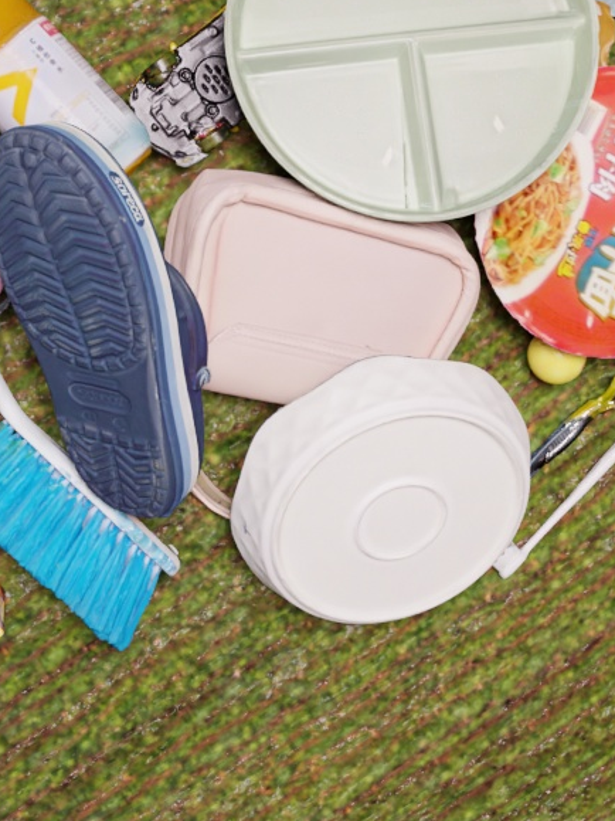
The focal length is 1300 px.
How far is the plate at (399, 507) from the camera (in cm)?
84.7
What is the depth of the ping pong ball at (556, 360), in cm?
90.4
